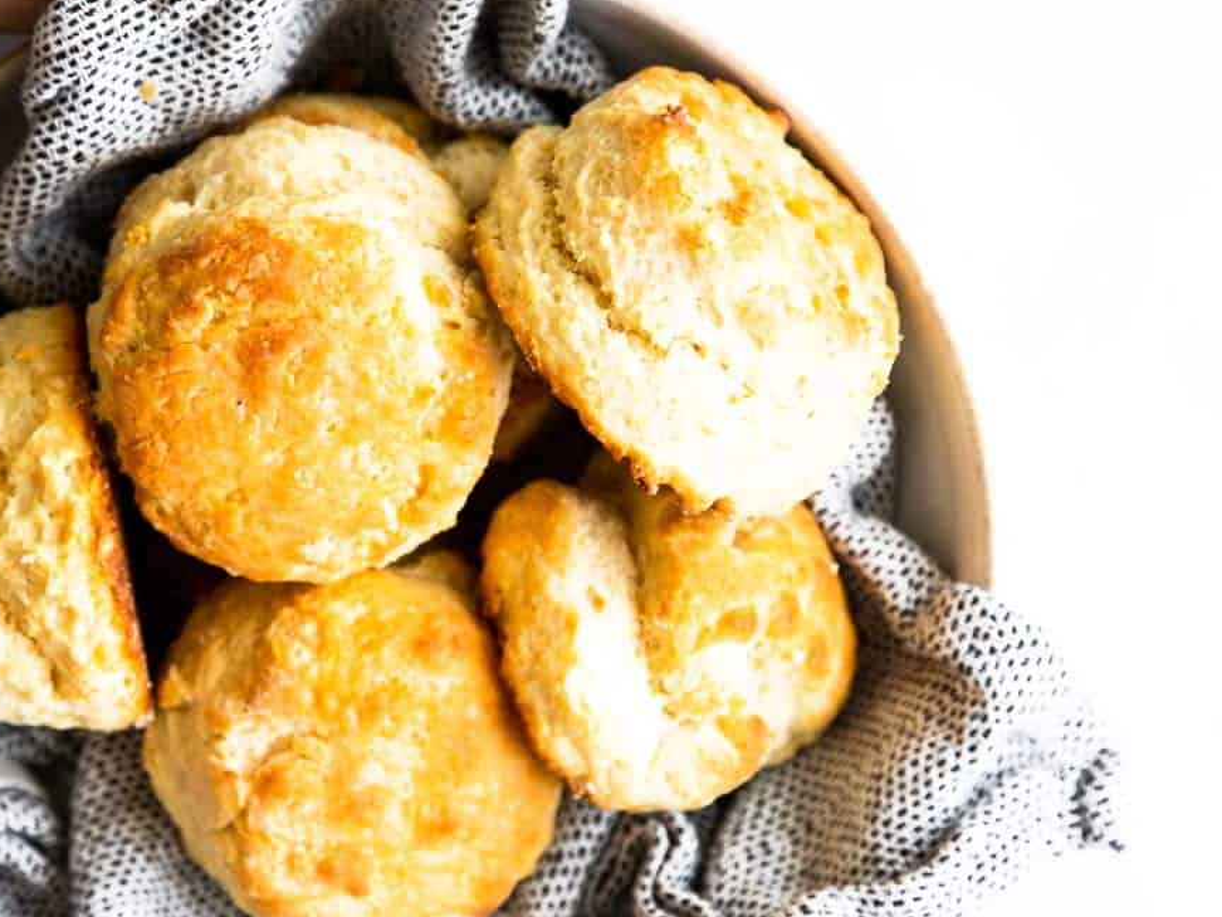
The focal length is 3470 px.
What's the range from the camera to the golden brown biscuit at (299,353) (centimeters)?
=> 63.1 cm.
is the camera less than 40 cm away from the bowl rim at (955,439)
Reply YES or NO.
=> NO.
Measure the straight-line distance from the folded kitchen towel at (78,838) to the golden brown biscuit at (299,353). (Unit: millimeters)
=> 122 mm.
